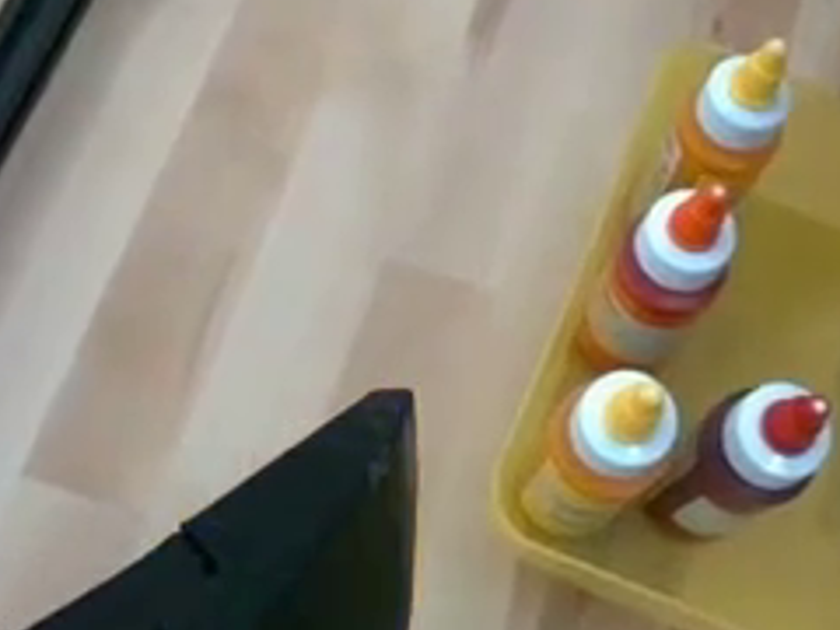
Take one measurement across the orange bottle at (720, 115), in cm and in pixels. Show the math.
Real size ≈ 2.9 cm
Edges: (688, 105), (778, 135)
Apparent size = sqrt((778 - 688)^2 + (135 - 105)^2) = 95 px
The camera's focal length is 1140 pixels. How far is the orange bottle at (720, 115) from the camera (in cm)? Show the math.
Depth = focal length * real size / apparent size = 1140 * 2.9 / 95 = 34.8 cm
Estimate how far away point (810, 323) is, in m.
0.431
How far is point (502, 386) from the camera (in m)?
0.403
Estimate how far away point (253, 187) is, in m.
0.417
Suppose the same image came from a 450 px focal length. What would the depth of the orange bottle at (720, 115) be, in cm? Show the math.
Depth = focal length * real size / apparent size = 450 * 2.9 / 95 = 13.7 cm
